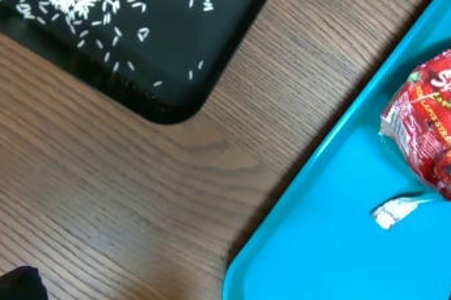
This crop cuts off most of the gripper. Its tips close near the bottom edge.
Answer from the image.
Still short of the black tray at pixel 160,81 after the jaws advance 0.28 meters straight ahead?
No.
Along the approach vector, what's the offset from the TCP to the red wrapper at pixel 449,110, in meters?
The approach depth from the fingertips to the red wrapper at pixel 449,110 is about 0.187 meters.
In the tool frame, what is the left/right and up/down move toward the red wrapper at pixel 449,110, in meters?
The sideways and vertical offset from the gripper's axis to the red wrapper at pixel 449,110 is 0.132 meters right and 0.033 meters down.
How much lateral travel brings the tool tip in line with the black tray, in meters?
Seen from the wrist camera, the black tray is offset from the fingertips by 0.059 meters left.
